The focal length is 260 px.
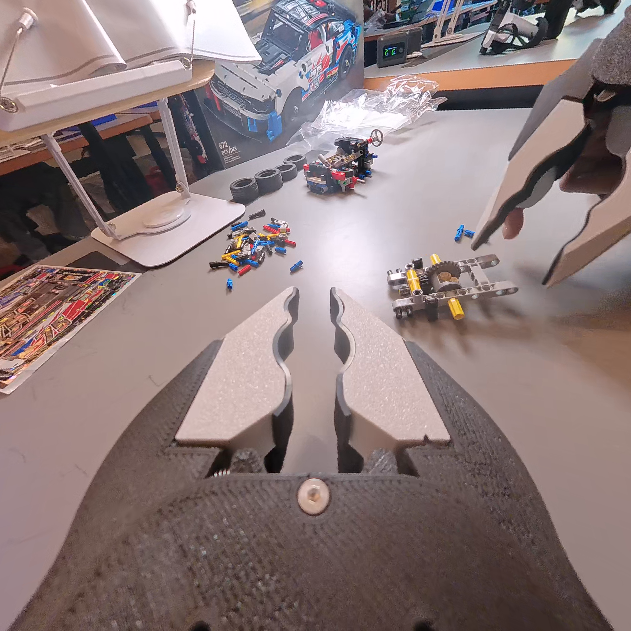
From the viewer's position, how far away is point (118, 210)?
60.09 inches

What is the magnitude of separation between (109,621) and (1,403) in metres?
0.297

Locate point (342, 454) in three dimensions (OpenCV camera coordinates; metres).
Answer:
(0.016, 0.081, 0.154)

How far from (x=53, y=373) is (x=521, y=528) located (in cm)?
32.8

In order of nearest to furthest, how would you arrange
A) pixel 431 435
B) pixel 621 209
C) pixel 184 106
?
pixel 431 435, pixel 621 209, pixel 184 106

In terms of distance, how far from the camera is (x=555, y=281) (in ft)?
0.582

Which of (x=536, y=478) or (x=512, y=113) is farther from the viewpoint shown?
(x=512, y=113)

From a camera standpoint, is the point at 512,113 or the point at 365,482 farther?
the point at 512,113

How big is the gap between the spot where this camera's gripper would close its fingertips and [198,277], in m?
0.200

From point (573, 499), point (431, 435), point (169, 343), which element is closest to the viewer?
point (431, 435)

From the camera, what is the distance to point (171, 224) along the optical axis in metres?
0.386

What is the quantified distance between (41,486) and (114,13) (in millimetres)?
432

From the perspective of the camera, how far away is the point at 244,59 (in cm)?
40.4

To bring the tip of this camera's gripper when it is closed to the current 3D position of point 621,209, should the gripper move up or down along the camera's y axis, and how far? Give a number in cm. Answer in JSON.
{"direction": "up", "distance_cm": 4.6}

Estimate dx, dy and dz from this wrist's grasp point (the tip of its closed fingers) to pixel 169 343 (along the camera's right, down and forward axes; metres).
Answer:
(-0.131, 0.040, 0.084)

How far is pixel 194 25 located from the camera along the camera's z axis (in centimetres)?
31.9

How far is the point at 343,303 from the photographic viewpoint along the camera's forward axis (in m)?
0.117

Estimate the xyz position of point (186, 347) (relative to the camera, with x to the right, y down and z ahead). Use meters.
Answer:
(-0.113, 0.028, 0.231)

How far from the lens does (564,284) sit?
214mm

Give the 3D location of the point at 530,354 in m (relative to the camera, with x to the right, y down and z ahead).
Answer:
(0.145, 0.026, 0.179)

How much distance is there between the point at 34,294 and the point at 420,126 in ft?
2.310

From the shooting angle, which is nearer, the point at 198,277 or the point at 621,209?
the point at 621,209

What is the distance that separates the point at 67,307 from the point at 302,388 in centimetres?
30.1

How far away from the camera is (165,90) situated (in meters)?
0.321

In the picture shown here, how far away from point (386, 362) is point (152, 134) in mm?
2116

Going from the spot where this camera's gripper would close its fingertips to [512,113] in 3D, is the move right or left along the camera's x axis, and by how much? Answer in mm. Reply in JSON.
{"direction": "right", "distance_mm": 375}

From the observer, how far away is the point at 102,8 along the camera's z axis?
0.872 ft
